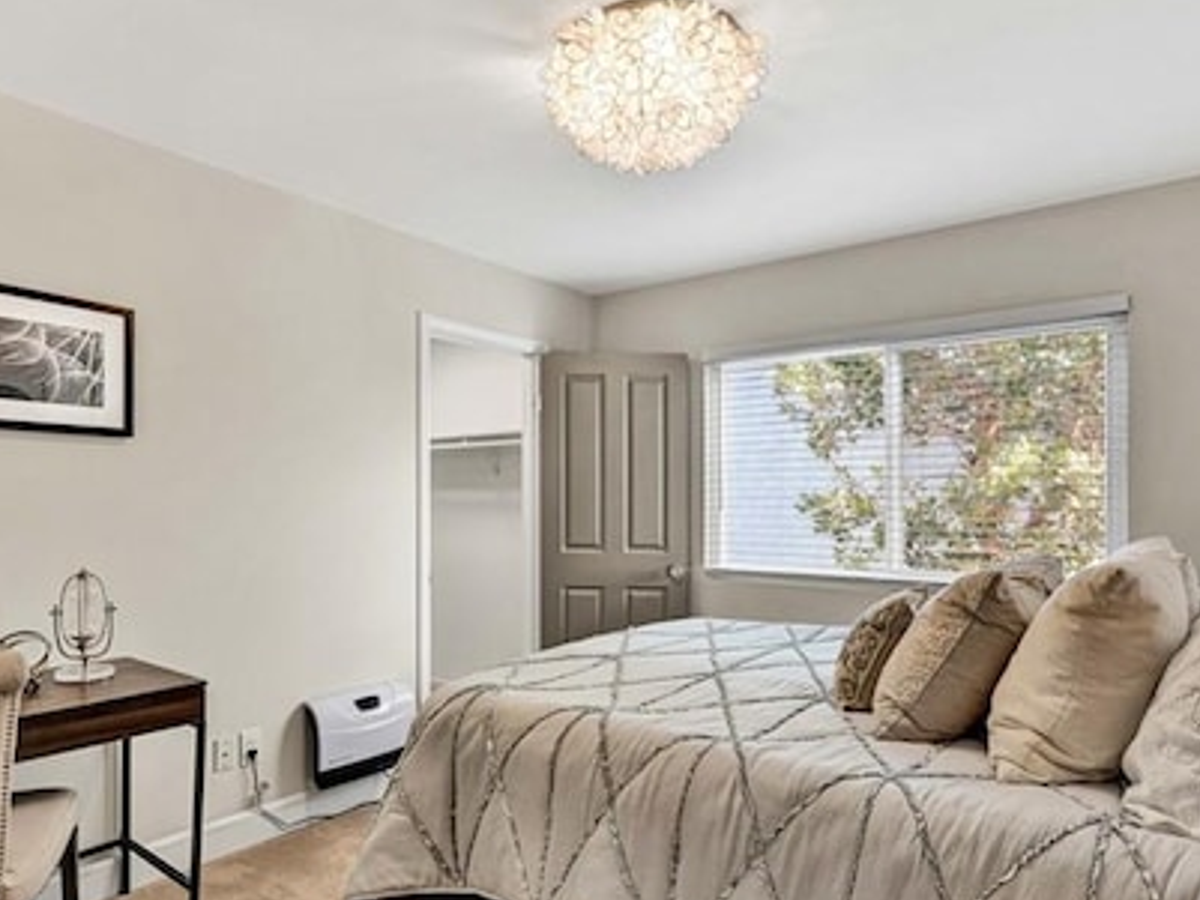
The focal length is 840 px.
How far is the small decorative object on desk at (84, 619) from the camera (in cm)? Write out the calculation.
Edge pixels: (84, 568), (84, 683)
Actual size ≈ 34.6 cm
Size in pixels = 683 − 568 = 115 px
Distance = focal length × actual size ÷ size in pixels = 840 × 34.6 ÷ 115 = 252.7 cm
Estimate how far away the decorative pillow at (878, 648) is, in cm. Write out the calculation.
Edge pixels: (907, 588), (844, 710)
Actual size ≈ 33.7 cm
Size in pixels = √((907 − 844)² + (710 − 588)²) = 137 px
Distance = focal length × actual size ÷ size in pixels = 840 × 33.7 ÷ 137 = 206.6 cm
